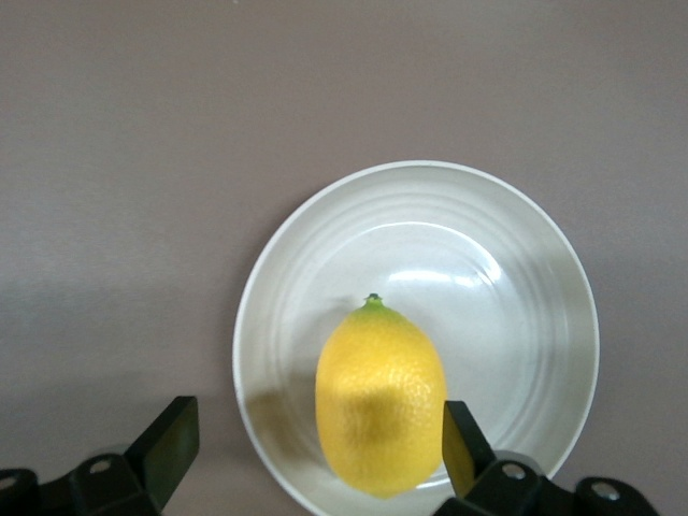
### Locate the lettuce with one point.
no lettuce in this image

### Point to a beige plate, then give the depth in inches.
(539,280), 9.5 in

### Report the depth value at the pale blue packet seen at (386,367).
no pale blue packet in view

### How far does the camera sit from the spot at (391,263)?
9.2 in

